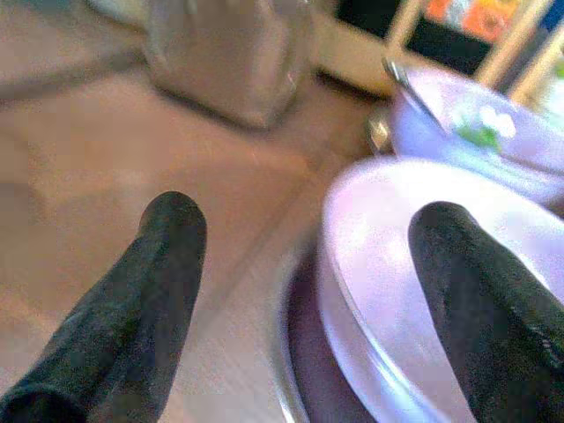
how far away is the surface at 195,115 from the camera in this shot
26.9 centimetres
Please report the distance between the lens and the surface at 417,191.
17.3 centimetres
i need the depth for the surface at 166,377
7.0 centimetres
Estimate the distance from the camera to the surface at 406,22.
29.9 centimetres
